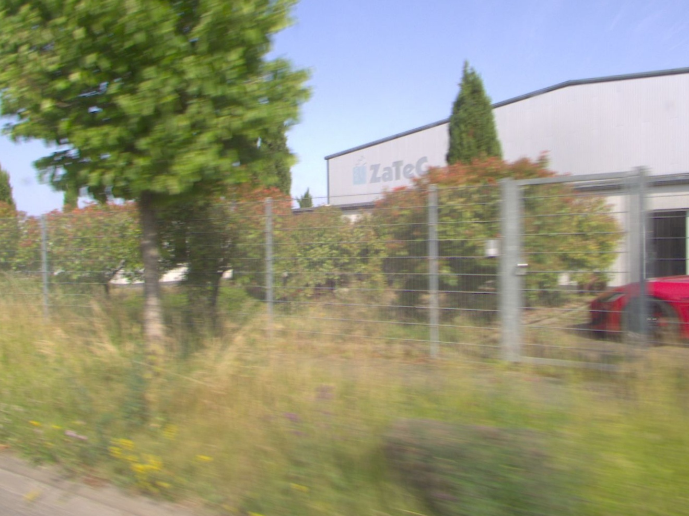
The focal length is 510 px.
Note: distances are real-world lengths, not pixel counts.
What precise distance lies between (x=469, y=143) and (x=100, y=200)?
11552mm

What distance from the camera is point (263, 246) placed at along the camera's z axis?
8063 mm

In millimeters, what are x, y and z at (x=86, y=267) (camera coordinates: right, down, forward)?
(-4901, 181, 9744)

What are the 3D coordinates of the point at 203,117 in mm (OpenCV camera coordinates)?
(-1027, -986, 3738)

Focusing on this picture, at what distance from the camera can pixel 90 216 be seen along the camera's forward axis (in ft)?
32.2

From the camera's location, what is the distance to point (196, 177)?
11.8 ft

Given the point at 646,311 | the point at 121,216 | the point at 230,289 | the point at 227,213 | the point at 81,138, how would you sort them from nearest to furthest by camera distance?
1. the point at 81,138
2. the point at 646,311
3. the point at 227,213
4. the point at 121,216
5. the point at 230,289

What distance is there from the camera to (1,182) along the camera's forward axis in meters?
24.7

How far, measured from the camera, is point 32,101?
360cm

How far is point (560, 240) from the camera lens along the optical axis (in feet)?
27.1

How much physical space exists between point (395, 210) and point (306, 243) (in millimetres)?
8714

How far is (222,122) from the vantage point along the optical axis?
4.00 meters

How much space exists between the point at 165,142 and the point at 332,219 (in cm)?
1468

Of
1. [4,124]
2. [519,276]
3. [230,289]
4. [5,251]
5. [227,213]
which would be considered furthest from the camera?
[230,289]

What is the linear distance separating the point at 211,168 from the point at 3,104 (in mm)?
1578

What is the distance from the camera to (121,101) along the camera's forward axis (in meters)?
3.07

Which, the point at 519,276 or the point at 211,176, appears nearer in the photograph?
the point at 211,176

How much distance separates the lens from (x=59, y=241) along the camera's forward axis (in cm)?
1013

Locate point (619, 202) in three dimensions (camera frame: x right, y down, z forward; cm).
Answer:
(738, -142, 1380)

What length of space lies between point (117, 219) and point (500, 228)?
7.36 m

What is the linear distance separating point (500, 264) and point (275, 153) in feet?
12.0

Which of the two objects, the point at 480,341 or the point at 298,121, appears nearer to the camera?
the point at 298,121

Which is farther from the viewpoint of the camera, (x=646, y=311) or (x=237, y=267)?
(x=237, y=267)
